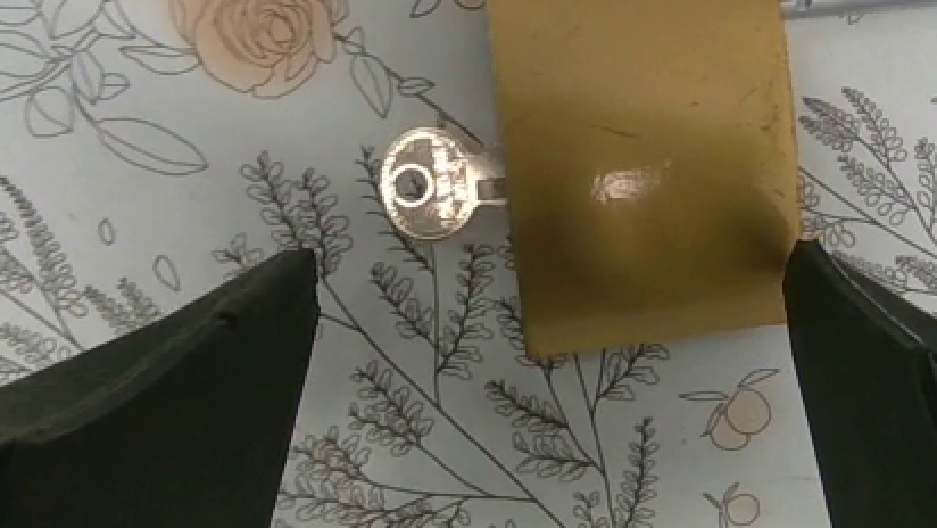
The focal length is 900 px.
Across, is the small key bigger than 0.82 centimeters? Return a boolean. True
The small key — depth? I need it in cm. Just the number. 15.8
